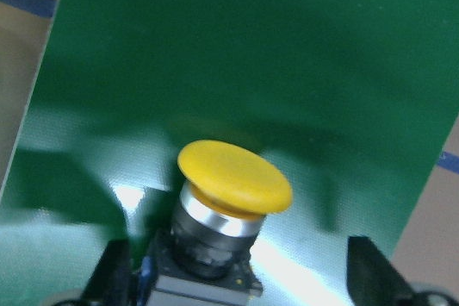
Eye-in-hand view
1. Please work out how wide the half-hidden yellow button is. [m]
0.037 m
